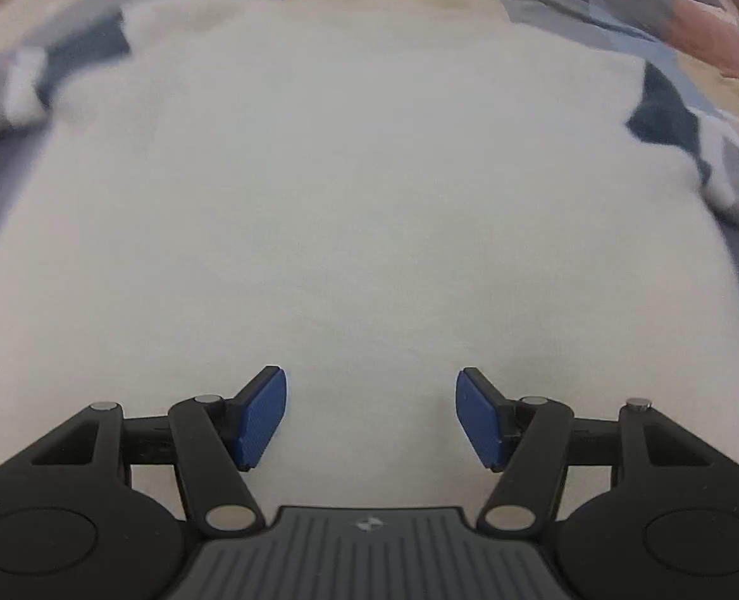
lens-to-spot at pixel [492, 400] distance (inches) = 4.4
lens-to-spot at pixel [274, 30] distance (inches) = 15.2
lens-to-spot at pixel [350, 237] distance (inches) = 8.8
